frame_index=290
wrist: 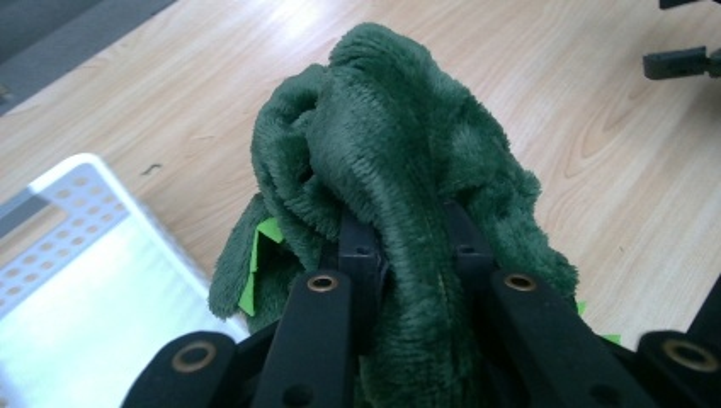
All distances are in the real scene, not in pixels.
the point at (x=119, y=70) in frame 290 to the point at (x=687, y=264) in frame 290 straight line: 56.9 cm.
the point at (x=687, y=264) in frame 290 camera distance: 29.6 cm.
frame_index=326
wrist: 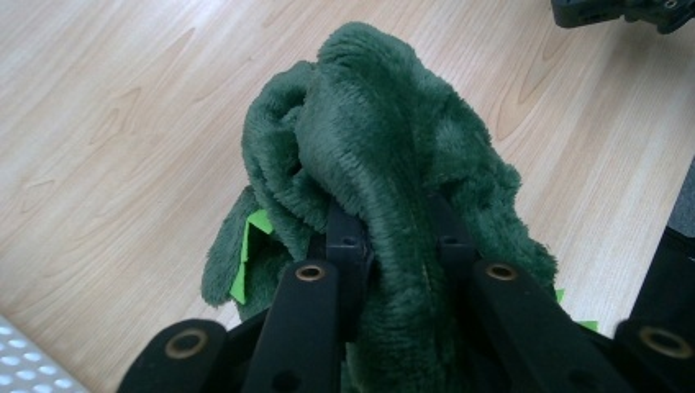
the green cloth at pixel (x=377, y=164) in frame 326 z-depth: 8.4 cm.
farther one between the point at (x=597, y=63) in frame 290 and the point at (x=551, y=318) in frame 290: The point at (x=597, y=63) in frame 290.
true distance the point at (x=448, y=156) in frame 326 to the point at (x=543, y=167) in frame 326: 20.1 cm.
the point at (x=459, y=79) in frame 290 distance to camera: 37.5 cm.
